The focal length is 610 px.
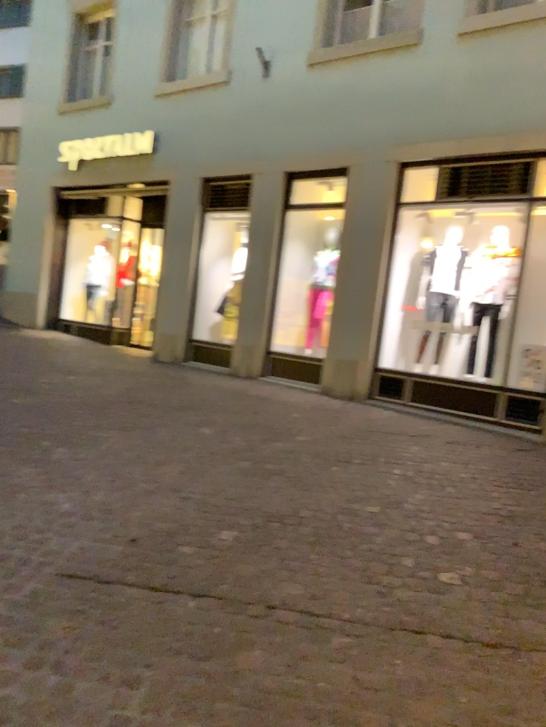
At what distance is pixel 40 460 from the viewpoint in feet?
13.1

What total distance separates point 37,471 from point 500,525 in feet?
9.28

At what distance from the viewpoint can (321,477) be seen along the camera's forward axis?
415cm

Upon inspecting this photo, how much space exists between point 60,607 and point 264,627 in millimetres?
828

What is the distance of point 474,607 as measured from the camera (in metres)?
2.69

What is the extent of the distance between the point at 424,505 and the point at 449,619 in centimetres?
121

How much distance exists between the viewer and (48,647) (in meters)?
2.20

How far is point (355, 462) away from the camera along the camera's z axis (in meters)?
4.49

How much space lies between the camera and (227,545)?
3082 mm

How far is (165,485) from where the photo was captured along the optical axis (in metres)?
3.79

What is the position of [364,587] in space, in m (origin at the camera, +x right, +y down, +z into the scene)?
(0.42, 1.06, 2.79)

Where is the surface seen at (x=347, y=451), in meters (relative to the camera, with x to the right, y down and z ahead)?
(0.59, 0.75, 4.77)

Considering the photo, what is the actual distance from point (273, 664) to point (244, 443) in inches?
105

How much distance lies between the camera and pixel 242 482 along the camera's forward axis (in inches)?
155

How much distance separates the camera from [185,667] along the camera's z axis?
2.14 m

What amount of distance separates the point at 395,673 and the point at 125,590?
1.15m

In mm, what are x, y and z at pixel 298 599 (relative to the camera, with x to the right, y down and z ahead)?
(116, 1063, 2652)
